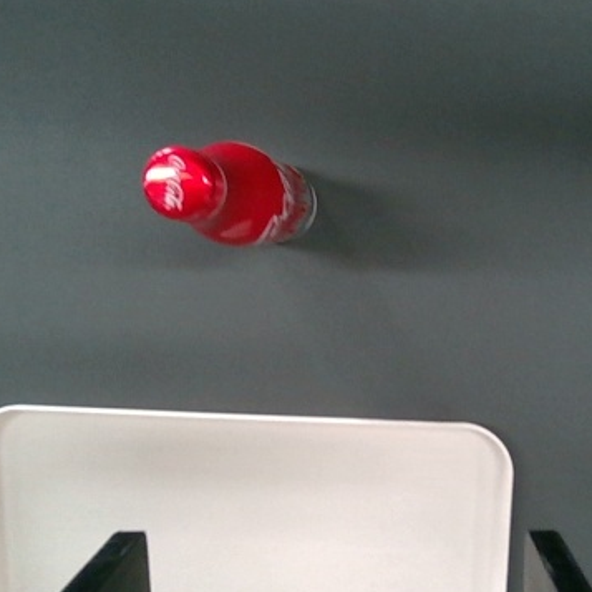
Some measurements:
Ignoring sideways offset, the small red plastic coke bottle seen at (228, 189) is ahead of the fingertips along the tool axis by 0.129 m.
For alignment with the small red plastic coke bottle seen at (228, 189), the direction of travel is left.
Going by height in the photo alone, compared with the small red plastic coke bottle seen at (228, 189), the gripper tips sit lower.
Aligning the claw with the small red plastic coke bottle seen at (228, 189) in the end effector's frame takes 0.052 m left and 0.094 m up.
